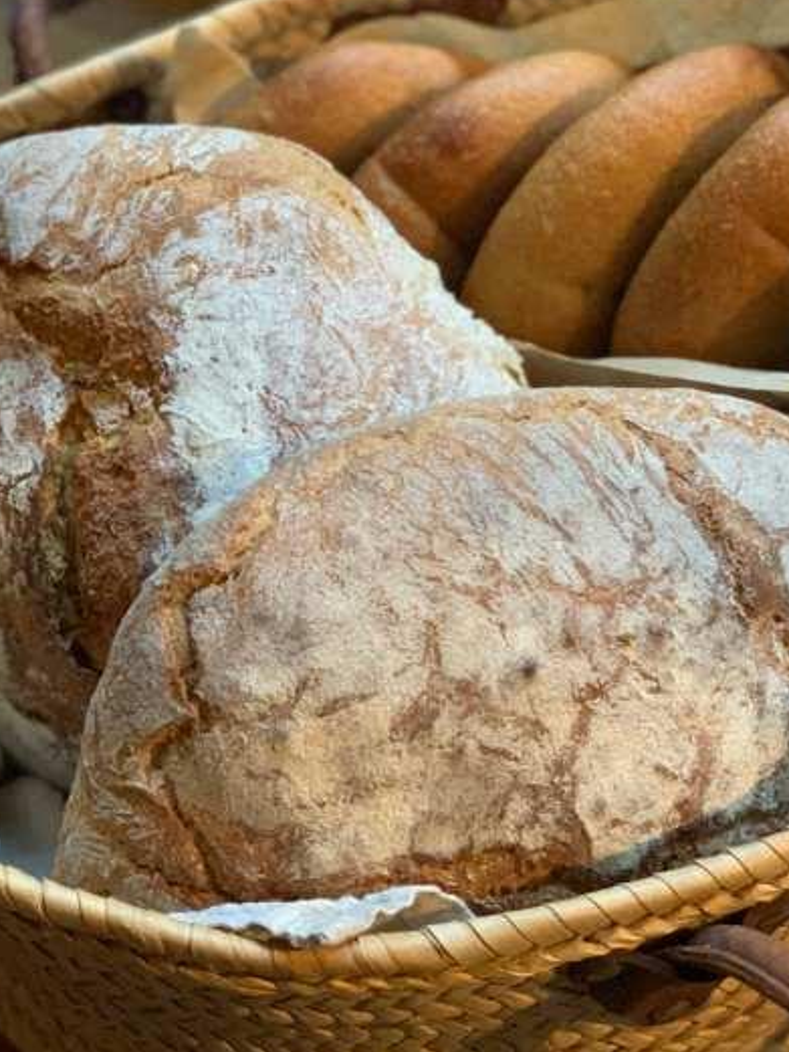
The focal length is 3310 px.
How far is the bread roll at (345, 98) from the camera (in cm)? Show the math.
Endpoints: (225, 120), (467, 69)
Actual span ≈ 8.3 cm
Apparent span = √((467 - 225)² + (120 - 69)²) = 247 px
Depth = focal length × actual span / apparent span = 3310 × 8.3 / 247 = 111.2 cm
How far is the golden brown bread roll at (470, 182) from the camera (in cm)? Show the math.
Endpoints: (587, 52), (422, 254)
Actual span ≈ 8.5 cm
Apparent span = √((587 - 422)² + (254 - 52)²) = 261 px
Depth = focal length × actual span / apparent span = 3310 × 8.5 / 261 = 107.8 cm
